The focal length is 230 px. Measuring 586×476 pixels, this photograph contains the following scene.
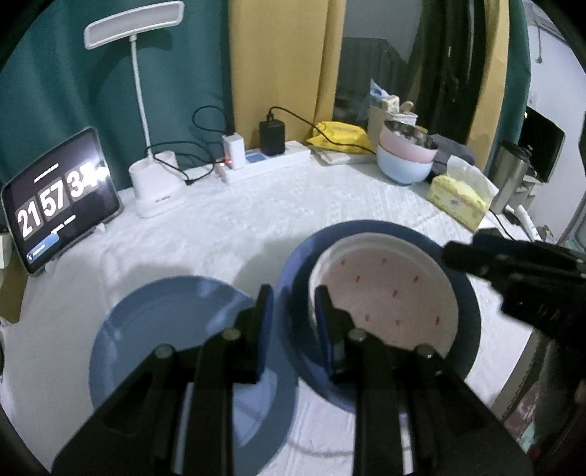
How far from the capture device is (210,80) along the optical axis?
13.23 inches

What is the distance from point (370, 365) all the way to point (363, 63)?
3.662ft

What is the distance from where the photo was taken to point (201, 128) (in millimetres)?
371

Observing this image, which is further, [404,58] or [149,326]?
[404,58]

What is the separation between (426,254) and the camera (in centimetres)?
16.8

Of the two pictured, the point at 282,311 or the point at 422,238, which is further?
the point at 422,238

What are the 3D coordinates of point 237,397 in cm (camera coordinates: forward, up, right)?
(15.4, -13.8, -4.6)

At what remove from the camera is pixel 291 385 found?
0.446 feet

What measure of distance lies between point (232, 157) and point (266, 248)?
0.186 meters

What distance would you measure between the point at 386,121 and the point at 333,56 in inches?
6.94

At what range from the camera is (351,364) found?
0.220 feet

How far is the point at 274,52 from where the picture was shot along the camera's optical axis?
30.7cm

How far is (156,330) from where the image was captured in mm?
187

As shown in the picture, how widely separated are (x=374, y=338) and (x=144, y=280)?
0.273 meters

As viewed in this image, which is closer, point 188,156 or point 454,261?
point 454,261

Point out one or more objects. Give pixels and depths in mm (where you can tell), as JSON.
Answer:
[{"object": "dark blue plate", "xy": [297, 271], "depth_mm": 163}, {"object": "tablet clock", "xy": [59, 198]}, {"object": "light blue plate", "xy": [158, 330], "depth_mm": 187}]

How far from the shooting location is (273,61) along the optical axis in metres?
0.322

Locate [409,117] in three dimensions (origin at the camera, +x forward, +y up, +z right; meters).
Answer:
(0.436, 0.289, 0.287)
